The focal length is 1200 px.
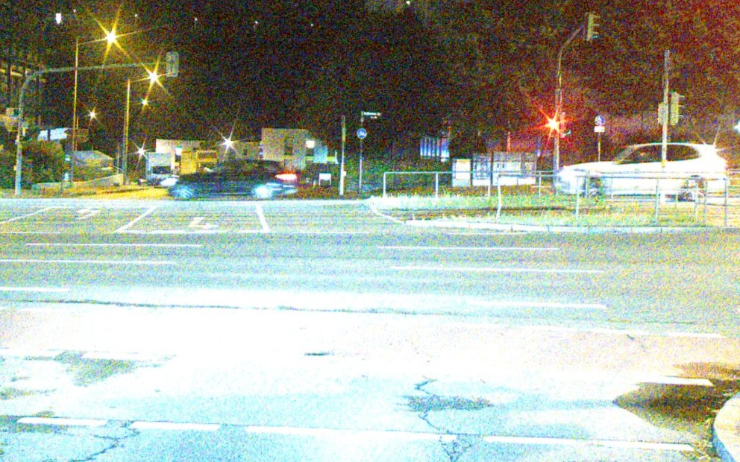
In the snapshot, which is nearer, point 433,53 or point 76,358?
point 76,358

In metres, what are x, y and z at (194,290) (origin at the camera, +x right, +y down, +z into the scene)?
(-2.04, 0.65, 14.00)

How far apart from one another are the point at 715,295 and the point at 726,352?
427 cm

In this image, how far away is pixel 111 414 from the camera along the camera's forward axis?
7.14m

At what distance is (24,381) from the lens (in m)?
8.16

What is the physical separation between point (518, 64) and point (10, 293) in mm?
43420

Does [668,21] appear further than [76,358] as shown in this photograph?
Yes

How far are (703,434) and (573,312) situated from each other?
5.60 metres

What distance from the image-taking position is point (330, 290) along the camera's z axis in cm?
1411

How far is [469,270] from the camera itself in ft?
55.0

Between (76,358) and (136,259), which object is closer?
(76,358)

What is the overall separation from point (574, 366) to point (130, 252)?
1082 cm

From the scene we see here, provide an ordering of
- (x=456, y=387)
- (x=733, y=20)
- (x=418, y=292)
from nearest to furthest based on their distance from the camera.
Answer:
(x=456, y=387), (x=418, y=292), (x=733, y=20)

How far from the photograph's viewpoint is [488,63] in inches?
2006

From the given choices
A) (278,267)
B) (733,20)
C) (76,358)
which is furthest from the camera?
(733,20)

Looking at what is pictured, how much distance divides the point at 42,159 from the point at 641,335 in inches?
2360

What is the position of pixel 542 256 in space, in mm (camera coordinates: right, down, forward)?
(2686, 373, 18912)

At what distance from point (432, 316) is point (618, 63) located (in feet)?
144

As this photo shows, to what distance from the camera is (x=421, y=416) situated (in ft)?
24.5

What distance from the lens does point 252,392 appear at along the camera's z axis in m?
8.12

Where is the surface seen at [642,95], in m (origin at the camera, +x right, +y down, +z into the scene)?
(12.92, -6.13, 57.24)

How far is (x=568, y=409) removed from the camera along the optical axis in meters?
7.89

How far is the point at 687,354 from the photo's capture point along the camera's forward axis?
1035 centimetres
